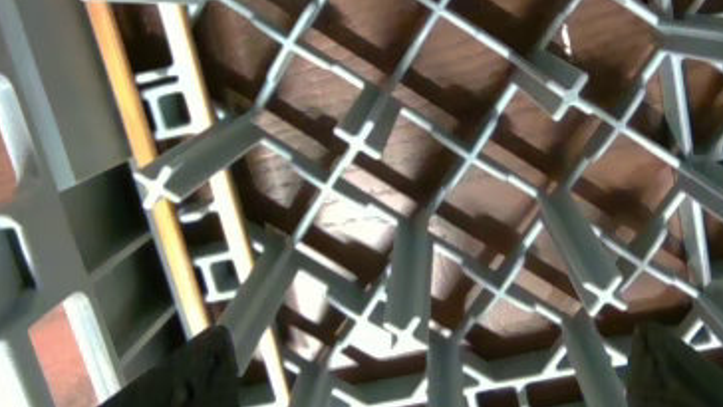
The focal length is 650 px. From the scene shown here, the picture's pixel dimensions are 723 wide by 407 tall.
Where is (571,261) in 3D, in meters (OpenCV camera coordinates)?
(0.060, 0.017, 0.183)

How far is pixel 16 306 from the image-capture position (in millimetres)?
192

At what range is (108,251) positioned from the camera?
237 millimetres

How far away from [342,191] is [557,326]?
109 millimetres

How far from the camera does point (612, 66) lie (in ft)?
0.77

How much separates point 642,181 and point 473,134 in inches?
2.75

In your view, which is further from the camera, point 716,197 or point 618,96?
point 618,96

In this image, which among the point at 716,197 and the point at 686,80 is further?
the point at 686,80

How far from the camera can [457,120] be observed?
248 mm

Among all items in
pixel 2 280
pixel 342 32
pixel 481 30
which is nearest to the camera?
pixel 2 280

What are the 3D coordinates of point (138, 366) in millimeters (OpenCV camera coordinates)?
(-79, 58, 245)

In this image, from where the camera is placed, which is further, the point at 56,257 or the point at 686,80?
the point at 686,80

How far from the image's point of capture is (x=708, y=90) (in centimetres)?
23.2

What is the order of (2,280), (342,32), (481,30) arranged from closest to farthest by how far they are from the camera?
(2,280) → (481,30) → (342,32)

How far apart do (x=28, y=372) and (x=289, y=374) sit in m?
0.11

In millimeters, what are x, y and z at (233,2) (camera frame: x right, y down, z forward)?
(-45, -71, 228)

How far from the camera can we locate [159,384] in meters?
0.08

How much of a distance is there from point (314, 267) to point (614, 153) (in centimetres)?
12.7

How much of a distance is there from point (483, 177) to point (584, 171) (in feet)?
0.13

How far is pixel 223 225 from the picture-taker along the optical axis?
0.822ft

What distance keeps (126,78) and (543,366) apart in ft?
0.64

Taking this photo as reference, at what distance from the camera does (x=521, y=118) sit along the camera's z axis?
246 mm

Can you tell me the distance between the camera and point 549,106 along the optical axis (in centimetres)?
20.0
